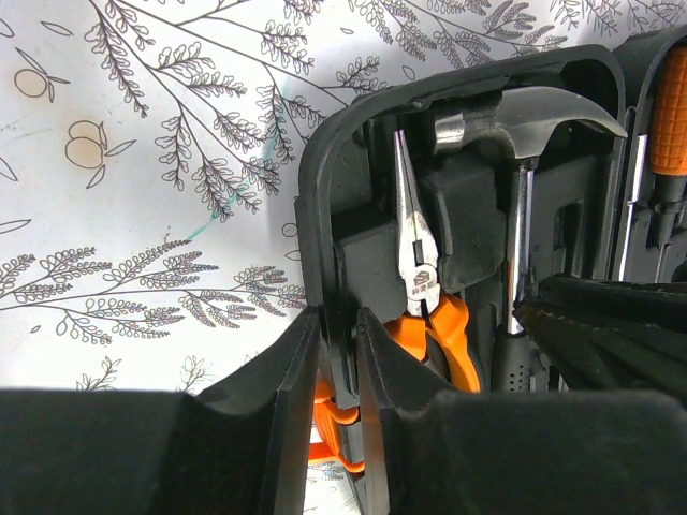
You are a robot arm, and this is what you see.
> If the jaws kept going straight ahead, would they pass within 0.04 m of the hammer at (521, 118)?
no
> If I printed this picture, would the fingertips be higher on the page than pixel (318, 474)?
yes
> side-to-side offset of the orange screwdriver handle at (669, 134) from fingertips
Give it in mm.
168 mm right
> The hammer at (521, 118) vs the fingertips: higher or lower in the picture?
higher
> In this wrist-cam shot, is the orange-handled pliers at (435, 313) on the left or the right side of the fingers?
right
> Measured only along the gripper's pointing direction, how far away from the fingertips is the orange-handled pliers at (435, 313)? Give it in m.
0.013 m
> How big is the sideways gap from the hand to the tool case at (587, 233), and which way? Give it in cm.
11.8 cm right
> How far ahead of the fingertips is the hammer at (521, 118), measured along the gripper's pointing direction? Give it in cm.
5.2 cm
